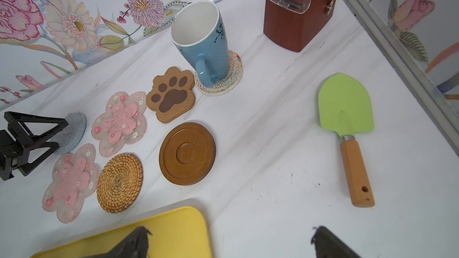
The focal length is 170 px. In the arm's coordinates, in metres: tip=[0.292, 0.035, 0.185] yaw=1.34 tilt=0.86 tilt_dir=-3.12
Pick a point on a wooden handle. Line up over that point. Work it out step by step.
Wooden handle: at (356, 172)
Where the gripper would land: (259, 217)
Gap right in the image ≈ 0.127 m
Gap up in the image ≈ 0.051 m
Image right, in the arm's axes = (cos(yaw), sin(yaw)) = (cos(1.34), sin(1.34)) = (0.229, 0.973)
Image up, in the arm's axes = (-sin(yaw), cos(yaw)) = (-0.973, 0.229)
Move = gap right × image right + gap up × image up = 0.127 × (0.229, 0.973) + 0.051 × (-0.973, 0.229) = (-0.021, 0.135) m
New position = tip + move = (0.292, 0.035) + (-0.021, 0.135) = (0.271, 0.170) m
Length of the move = √((-0.021)² + 0.135²) = 0.137 m
Lined up before the move (within 0.02 m)? 0.137 ≥ 0.02, so no
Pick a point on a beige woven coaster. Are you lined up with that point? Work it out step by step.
Beige woven coaster: at (229, 80)
Where the gripper would land: (259, 217)
Gap right in the image ≈ -0.042 m
Gap up in the image ≈ 0.232 m
Image right, in the arm's axes = (cos(yaw), sin(yaw)) = (cos(1.34), sin(1.34)) = (0.229, 0.973)
Image up, in the arm's axes = (-sin(yaw), cos(yaw)) = (-0.973, 0.229)
Move = gap right × image right + gap up × image up = -0.042 × (0.229, 0.973) + 0.232 × (-0.973, 0.229) = (-0.235, 0.012) m
New position = tip + move = (0.292, 0.035) + (-0.235, 0.012) = (0.057, 0.047) m
Length of the move = √((-0.235)² + 0.012²) = 0.235 m
Lined up (within 0.02 m)? 0.235 ≥ 0.02, so no
